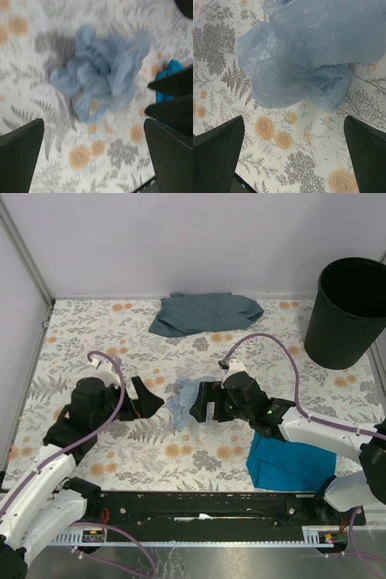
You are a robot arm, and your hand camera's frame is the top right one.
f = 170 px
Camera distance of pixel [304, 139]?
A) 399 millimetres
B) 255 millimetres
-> B)
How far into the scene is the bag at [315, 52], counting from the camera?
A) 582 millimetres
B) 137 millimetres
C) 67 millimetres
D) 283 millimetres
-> B)
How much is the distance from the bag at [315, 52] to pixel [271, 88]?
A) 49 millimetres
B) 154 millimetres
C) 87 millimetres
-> A)
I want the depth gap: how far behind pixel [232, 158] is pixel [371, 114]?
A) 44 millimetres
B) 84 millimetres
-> B)
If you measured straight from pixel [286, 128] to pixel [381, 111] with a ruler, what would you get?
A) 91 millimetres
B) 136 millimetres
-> B)
